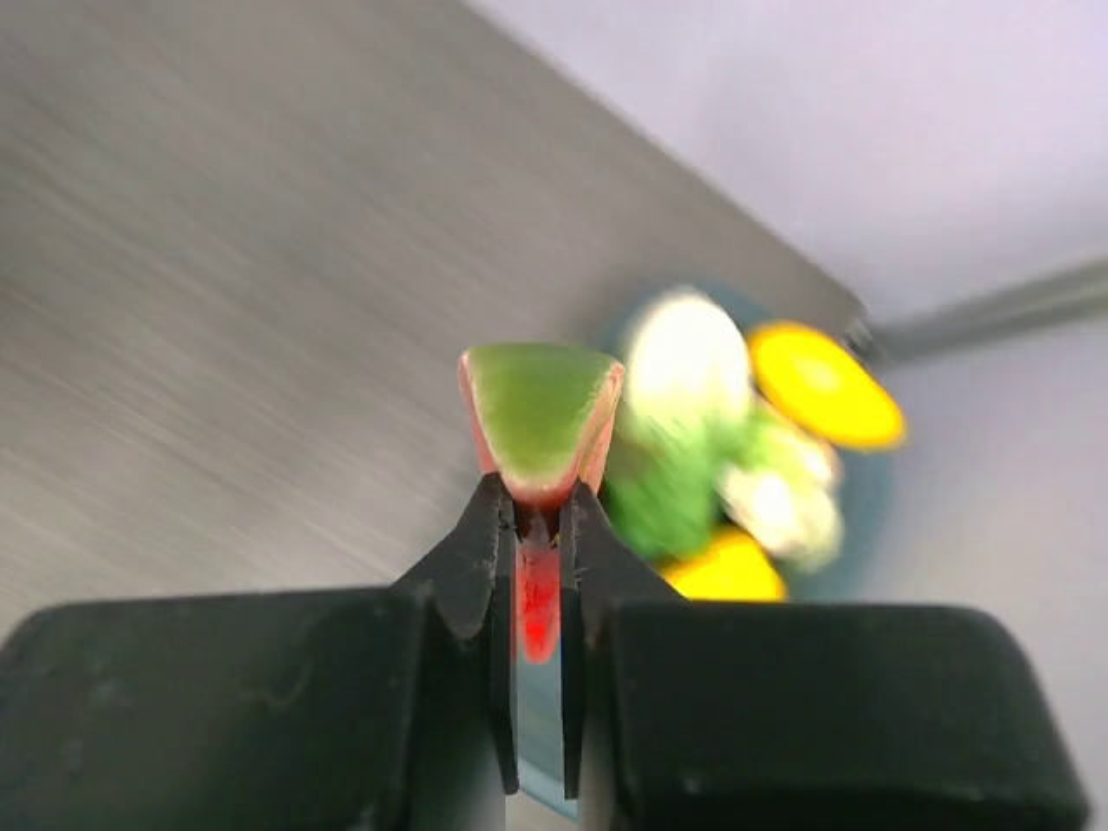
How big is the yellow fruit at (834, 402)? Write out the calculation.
Actual size ≈ 12.3 cm
Edge pixels: (760, 328), (881, 449)
Size in the image = √((881 - 760)² + (449 - 328)²) = 171 px
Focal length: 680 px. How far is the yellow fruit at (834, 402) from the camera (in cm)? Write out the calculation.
Distance from the camera = focal length · actual size / size in the image = 680 · 12.3 / 171 = 48.9 cm
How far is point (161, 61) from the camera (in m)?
0.47
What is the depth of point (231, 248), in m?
0.47
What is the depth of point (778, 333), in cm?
46.6
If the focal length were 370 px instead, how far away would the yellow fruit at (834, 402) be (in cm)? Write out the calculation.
Distance from the camera = focal length · actual size / size in the image = 370 · 12.3 / 171 = 26.6 cm
